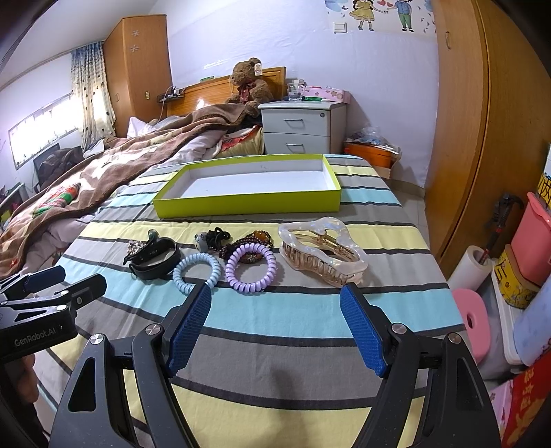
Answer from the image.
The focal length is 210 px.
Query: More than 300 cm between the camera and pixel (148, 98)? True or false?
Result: False
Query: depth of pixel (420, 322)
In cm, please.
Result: About 14.1 cm
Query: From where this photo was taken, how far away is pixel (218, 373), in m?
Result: About 0.128 m
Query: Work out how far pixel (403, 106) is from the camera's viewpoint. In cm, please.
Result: About 98.6 cm
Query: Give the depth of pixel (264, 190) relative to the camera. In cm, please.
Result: About 34.0 cm
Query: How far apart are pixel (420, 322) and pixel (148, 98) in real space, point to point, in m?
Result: About 2.552 m
